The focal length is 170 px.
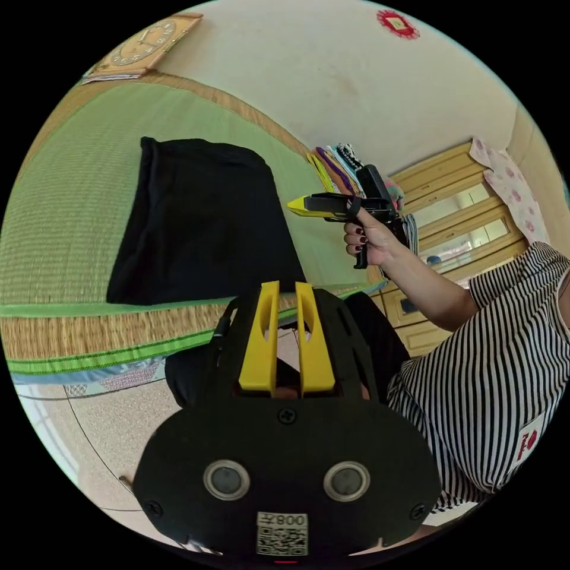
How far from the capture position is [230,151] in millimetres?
311

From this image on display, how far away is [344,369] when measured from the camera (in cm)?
6.6

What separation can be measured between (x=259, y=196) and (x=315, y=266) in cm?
24.0

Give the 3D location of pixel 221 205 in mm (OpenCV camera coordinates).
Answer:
(-123, -157, 271)

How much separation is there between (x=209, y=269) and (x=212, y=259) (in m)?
0.017

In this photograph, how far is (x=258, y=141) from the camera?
0.504 meters

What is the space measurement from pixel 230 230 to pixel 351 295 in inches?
19.16

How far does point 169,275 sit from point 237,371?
0.179 meters

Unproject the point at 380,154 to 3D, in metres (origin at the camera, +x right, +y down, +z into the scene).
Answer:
(0.880, -1.296, 1.126)

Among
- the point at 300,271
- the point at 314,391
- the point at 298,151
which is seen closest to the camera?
the point at 314,391

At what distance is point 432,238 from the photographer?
4.225 feet

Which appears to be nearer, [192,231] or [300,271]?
[192,231]

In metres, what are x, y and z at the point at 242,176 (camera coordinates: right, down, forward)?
(-0.108, -0.268, 0.331)

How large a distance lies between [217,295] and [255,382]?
18.1 centimetres

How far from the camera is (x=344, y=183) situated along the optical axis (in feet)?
2.636

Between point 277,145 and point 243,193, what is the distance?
0.565 m

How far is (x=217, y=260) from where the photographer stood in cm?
23.4

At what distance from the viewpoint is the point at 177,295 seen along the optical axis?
181mm

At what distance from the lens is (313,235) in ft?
1.718

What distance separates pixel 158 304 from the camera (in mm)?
162

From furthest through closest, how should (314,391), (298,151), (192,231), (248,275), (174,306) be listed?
1. (298,151)
2. (248,275)
3. (192,231)
4. (174,306)
5. (314,391)

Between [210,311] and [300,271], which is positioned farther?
[300,271]

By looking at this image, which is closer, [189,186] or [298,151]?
[189,186]
